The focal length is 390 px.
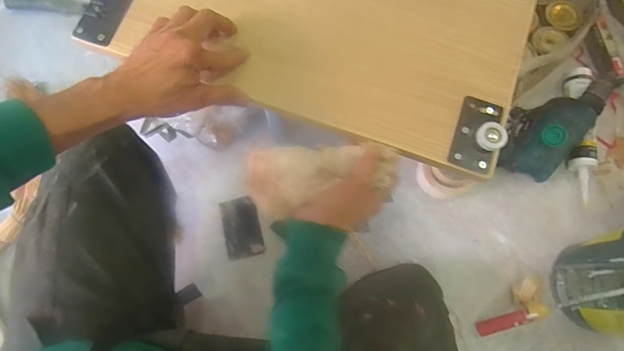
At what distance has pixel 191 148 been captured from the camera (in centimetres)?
81.1

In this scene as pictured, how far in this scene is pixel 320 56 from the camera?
0.467m

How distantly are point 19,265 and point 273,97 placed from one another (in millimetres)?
378

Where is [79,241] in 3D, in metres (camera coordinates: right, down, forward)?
(-0.293, 0.082, 0.489)

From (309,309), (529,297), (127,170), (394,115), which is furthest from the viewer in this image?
(529,297)

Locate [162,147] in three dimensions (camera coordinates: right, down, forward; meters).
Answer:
(-0.304, -0.056, 0.791)

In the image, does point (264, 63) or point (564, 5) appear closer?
point (264, 63)

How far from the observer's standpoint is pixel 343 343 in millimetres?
529

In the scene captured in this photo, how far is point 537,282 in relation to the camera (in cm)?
69.7

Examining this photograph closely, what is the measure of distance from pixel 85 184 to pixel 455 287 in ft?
2.111

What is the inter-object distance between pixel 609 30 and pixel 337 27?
710mm

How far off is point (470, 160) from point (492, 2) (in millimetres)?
206

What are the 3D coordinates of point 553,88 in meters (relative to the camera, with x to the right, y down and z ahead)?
(0.520, -0.189, 0.838)

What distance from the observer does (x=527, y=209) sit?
77.4 centimetres

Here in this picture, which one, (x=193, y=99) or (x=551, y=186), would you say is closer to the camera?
(x=193, y=99)

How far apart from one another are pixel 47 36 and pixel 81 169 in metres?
0.600

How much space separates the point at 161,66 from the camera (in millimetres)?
370

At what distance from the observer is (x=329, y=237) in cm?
38.8

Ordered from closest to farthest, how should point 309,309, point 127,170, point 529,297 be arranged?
1. point 309,309
2. point 127,170
3. point 529,297

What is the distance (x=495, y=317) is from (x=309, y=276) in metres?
0.473

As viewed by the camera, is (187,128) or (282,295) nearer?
(282,295)

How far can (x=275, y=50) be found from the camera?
0.466 m

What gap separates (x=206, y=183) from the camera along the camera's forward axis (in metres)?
0.798
